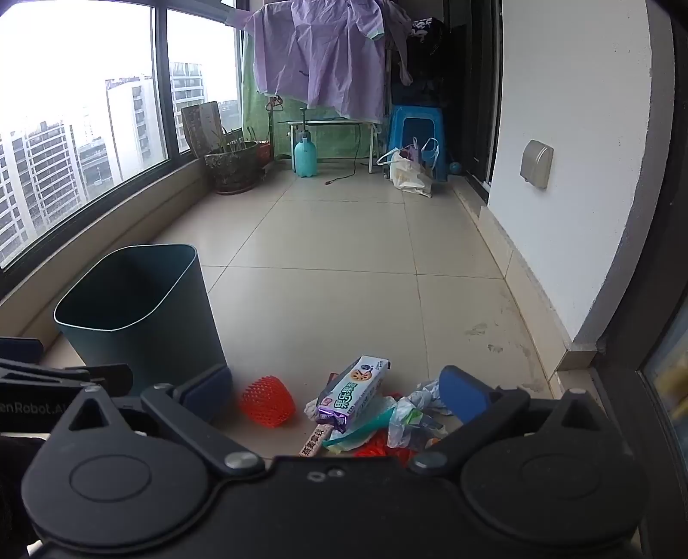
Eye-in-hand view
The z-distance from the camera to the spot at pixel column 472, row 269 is 1.01 metres.
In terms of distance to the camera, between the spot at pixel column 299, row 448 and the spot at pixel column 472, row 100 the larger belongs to the spot at pixel column 472, row 100.
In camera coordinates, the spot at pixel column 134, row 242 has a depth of 1.11 metres.
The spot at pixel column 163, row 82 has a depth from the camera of 1.07 metres.
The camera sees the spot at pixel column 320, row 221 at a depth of 1.29 metres.
